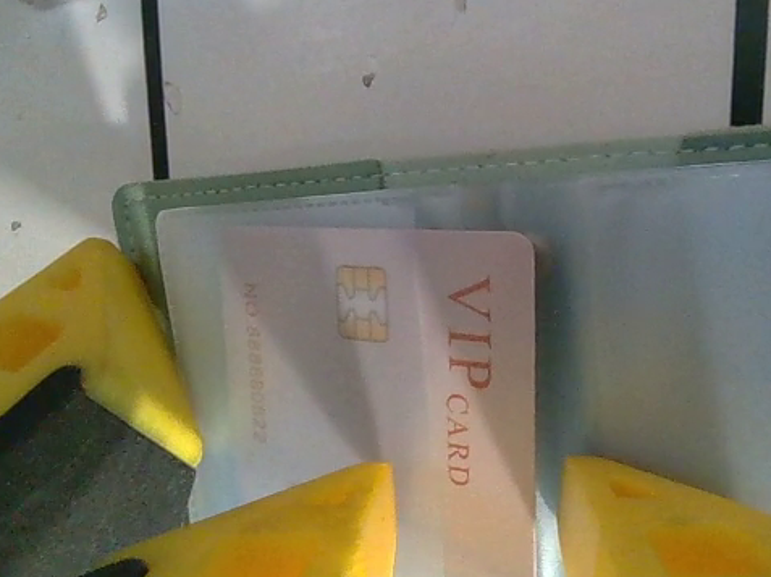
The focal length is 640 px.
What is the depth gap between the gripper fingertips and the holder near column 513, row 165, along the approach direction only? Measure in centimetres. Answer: Along the gripper's pointing direction, the holder near column 513, row 165 lies ahead of the fingertips by 2.3 centimetres.
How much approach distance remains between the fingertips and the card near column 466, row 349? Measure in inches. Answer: Looking down the gripper's axis, the fingertips are behind the card near column 466, row 349 by 0.4 inches.
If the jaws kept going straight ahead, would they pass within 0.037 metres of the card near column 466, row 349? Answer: Yep.
